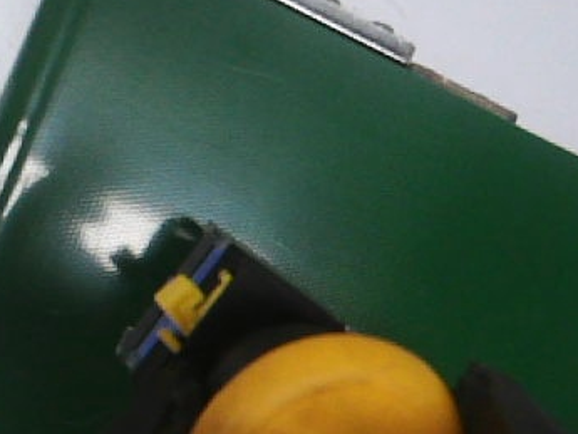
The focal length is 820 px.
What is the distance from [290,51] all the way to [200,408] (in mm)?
93

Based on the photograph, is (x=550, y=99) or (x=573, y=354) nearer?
(x=573, y=354)

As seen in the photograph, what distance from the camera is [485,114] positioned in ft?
0.65

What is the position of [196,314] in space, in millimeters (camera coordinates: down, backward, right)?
(16, -137, -15)

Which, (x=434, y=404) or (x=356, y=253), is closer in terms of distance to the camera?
(x=434, y=404)

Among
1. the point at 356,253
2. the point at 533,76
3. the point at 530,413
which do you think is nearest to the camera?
the point at 530,413

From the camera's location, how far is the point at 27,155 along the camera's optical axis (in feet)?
0.56

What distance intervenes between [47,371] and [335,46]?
9.4 cm

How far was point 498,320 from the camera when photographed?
20.1 centimetres

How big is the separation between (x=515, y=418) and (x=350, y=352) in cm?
2.4

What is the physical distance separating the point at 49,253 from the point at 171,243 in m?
0.03

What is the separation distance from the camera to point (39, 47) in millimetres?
175

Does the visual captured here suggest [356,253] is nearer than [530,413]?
No

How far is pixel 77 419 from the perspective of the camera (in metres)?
0.17

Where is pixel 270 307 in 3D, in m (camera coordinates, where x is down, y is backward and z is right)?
(0.015, -0.140, -0.003)

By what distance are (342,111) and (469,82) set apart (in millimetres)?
100

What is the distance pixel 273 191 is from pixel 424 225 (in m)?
0.04

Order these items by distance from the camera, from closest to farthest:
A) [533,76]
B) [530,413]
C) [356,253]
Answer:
[530,413], [356,253], [533,76]

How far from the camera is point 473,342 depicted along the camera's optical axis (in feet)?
0.65

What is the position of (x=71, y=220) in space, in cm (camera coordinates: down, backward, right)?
(0.1, -17.3, -4.5)

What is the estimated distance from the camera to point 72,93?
173mm

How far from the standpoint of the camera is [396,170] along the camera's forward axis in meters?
0.19

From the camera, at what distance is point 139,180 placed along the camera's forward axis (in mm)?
177
